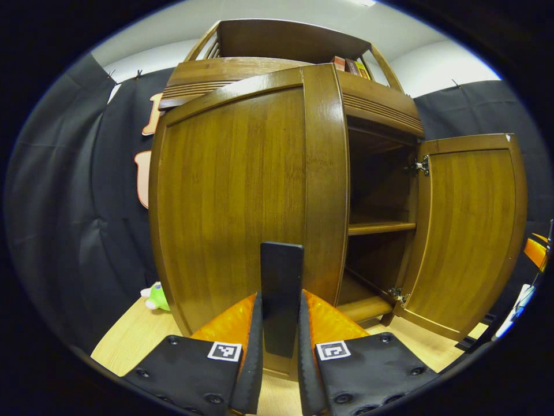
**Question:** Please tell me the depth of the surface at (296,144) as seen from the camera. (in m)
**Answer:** Approximately 0.158 metres.

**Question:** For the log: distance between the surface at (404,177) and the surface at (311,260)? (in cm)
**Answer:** 40.1 centimetres or so.

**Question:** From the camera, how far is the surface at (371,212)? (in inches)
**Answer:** I'd say 20.6 inches.

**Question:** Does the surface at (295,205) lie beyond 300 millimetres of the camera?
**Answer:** No

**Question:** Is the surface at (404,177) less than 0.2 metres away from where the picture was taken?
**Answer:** No

